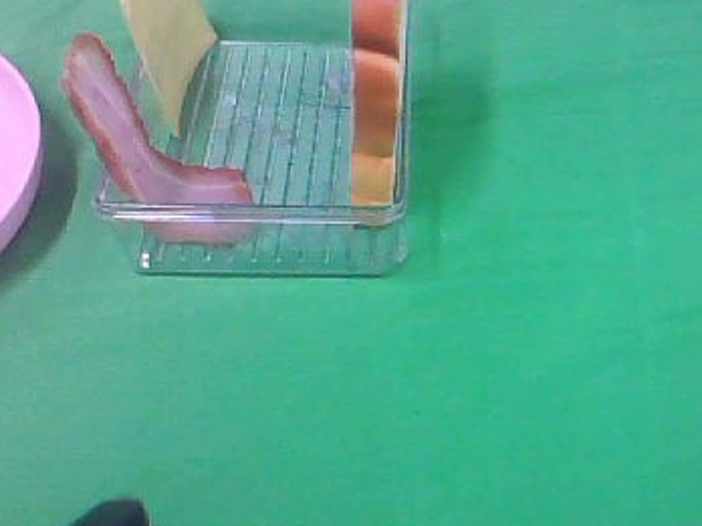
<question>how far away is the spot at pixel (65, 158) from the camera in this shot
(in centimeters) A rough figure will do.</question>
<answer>52 cm</answer>
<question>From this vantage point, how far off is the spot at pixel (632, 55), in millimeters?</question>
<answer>556 mm</answer>
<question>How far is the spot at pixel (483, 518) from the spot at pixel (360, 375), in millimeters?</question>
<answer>82 mm</answer>
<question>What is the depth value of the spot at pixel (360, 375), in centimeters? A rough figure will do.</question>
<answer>42 cm</answer>
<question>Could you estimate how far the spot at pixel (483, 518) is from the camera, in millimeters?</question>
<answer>375 mm</answer>
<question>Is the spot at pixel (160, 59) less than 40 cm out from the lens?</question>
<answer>No</answer>
